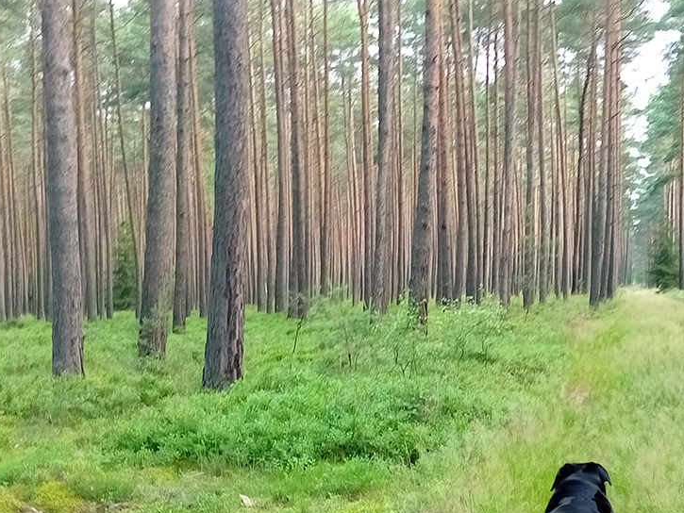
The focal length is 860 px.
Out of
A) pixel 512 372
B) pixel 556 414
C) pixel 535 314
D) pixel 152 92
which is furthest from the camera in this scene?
pixel 535 314

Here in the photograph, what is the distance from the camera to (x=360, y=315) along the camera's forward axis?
48.5 ft

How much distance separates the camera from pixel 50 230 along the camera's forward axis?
13.6 metres

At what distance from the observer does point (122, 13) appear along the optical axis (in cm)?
3381

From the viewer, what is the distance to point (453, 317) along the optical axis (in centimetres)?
1597

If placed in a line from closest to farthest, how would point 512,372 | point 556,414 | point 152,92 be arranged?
point 556,414 → point 512,372 → point 152,92

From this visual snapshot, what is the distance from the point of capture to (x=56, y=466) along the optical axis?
801 cm

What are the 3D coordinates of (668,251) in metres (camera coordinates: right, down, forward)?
(17.02, -0.33, 42.94)

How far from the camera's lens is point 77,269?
13605 mm

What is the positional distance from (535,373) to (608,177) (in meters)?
21.6

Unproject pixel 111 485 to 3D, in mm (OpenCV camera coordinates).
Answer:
(-1929, 1958, 7507)

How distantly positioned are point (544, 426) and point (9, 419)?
6.42 meters

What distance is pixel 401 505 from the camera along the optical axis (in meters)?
6.27

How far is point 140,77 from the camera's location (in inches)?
1336

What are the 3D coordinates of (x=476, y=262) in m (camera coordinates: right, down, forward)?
(4.54, 0.21, 28.45)

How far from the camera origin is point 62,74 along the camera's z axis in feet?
43.8

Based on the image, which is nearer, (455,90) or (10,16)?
(455,90)

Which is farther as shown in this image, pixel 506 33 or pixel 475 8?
pixel 475 8

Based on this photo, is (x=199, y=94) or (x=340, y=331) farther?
(x=199, y=94)

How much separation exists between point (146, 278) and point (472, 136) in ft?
47.4

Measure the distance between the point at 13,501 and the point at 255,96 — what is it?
26024 millimetres

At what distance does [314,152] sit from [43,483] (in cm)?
2572

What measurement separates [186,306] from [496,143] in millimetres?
14802
